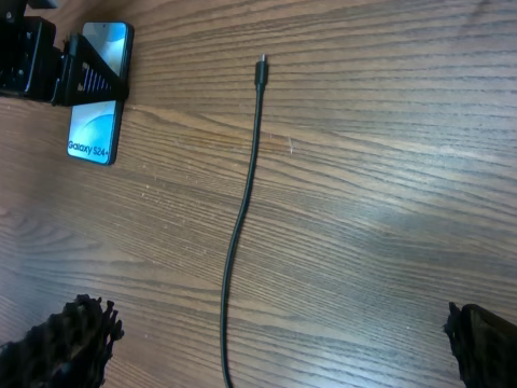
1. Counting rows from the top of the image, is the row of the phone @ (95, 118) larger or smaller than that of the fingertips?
The row number is smaller for the phone @ (95, 118).
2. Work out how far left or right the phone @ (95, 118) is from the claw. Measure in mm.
That's 218 mm to the left.
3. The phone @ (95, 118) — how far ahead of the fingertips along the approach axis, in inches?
Something like 12.4 in.
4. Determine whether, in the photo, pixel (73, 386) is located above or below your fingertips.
In the photo, pixel (73, 386) is below the fingertips.
